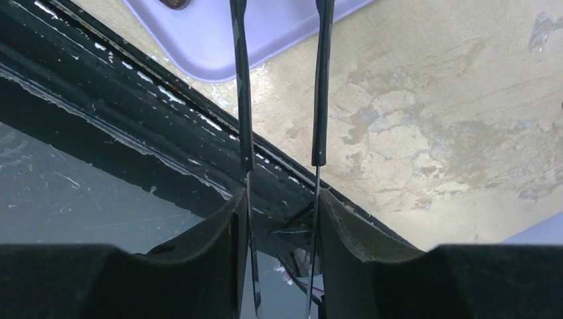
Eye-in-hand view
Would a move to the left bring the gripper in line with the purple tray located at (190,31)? Yes.
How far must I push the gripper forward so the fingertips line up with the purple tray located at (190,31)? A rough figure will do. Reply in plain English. Depth-wise, along the approach, the purple tray located at (190,31) lies in front of the fingers by 0.13 meters.
